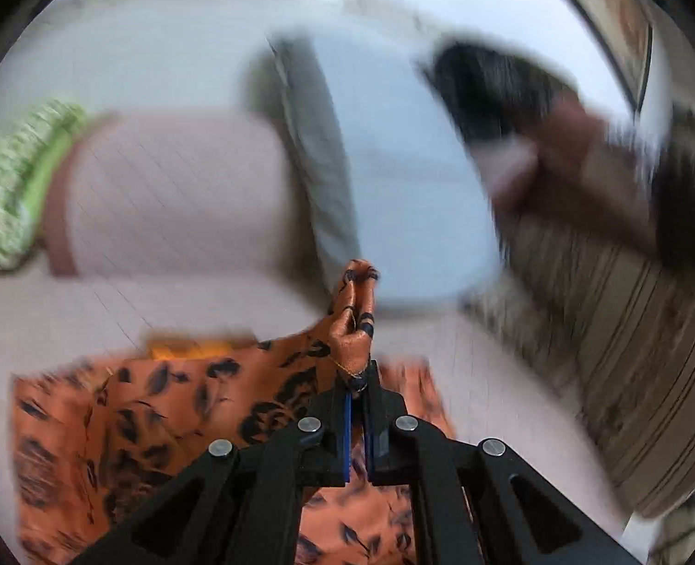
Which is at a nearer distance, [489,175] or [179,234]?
[179,234]

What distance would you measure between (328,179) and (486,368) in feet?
1.17

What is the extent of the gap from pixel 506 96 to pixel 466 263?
50.0cm

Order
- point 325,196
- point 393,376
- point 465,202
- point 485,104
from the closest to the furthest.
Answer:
point 393,376, point 325,196, point 465,202, point 485,104

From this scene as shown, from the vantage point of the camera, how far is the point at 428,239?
0.37 metres

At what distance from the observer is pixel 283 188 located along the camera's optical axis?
40.7cm

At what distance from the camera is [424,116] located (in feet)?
1.44

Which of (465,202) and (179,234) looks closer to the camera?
(179,234)

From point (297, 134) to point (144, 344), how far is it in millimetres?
359

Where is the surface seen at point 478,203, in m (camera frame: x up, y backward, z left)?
(0.145, -0.455, -0.234)

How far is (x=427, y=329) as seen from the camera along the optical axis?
417 millimetres

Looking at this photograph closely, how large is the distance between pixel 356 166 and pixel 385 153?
0.05 m

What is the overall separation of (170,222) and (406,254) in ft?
1.11

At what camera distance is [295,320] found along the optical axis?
1.218 feet

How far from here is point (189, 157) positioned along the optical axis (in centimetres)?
34.5

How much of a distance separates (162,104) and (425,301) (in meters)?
0.72

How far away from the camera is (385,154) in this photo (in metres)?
0.35

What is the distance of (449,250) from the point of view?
39.4 cm

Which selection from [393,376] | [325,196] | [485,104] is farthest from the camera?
[485,104]

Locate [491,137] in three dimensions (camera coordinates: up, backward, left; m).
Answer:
(0.380, -0.592, -0.369)

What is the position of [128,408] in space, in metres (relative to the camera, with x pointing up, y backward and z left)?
(-0.111, -0.181, 0.201)

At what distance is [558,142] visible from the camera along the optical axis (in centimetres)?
48.1
